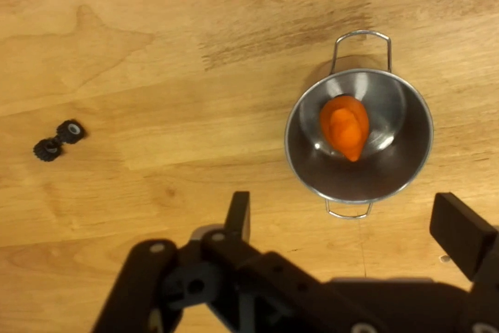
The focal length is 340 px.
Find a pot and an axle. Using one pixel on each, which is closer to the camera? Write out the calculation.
Pot: at (391, 173), depth ≈ 27.0 cm
Axle: at (58, 139), depth ≈ 33.1 cm
Compare the depths: 27.0 < 33.1
Closer: pot
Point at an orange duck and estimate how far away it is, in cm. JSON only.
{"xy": [344, 129], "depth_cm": 25.1}
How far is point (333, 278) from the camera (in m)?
0.38
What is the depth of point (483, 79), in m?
0.26
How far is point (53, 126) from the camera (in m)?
0.33
